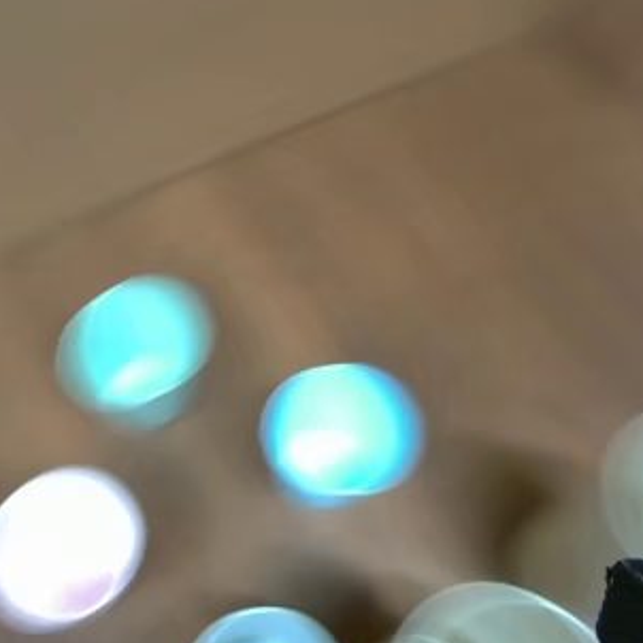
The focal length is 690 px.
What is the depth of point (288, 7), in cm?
51.7
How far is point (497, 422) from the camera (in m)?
0.499
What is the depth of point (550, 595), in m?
0.444
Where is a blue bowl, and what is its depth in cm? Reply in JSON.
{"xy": [339, 418], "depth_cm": 41.7}
